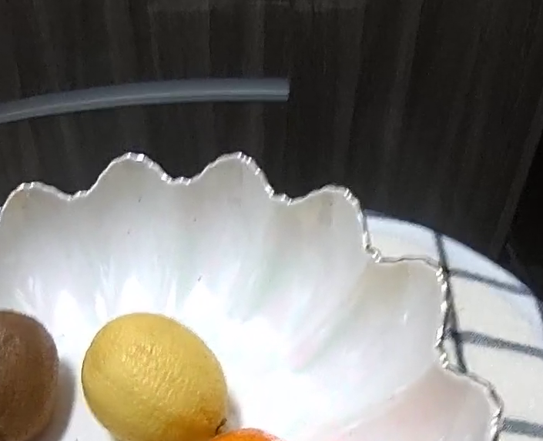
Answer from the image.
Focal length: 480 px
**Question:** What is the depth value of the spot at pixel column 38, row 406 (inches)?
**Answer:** About 7.0 in

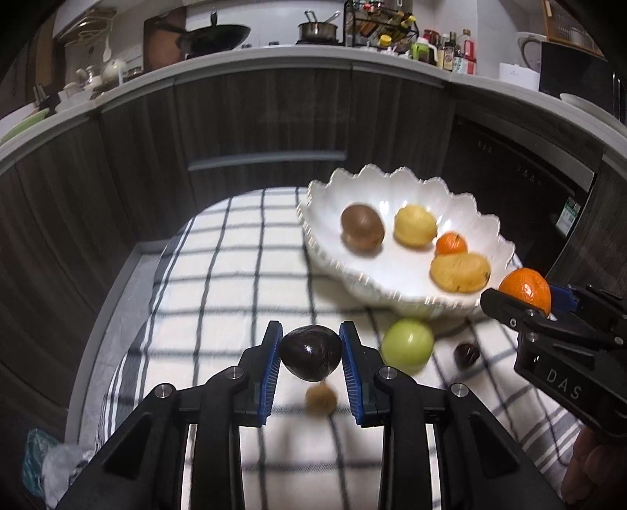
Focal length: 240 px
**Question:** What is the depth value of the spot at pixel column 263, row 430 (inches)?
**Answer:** About 6.2 in

